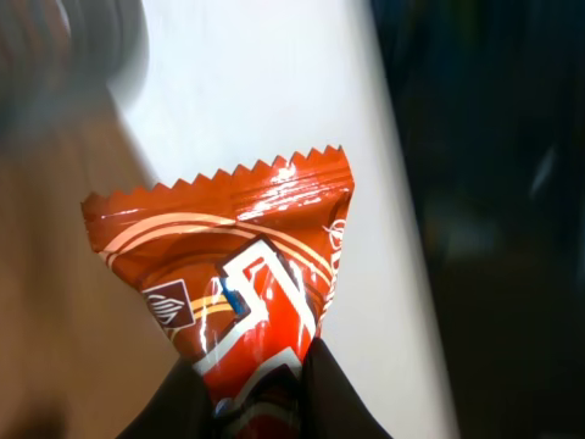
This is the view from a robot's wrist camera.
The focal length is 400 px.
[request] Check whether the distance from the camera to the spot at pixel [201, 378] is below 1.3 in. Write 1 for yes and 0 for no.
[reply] 0
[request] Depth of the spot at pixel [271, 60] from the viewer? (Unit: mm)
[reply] Somewhere near 497 mm.
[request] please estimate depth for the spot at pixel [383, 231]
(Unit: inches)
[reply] I'd estimate 24.6 in.
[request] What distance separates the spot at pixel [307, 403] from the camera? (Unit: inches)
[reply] I'd estimate 2.9 in.
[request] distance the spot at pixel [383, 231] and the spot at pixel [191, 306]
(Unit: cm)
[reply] About 57.5 cm.
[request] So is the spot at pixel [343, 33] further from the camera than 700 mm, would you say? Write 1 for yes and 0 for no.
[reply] 0
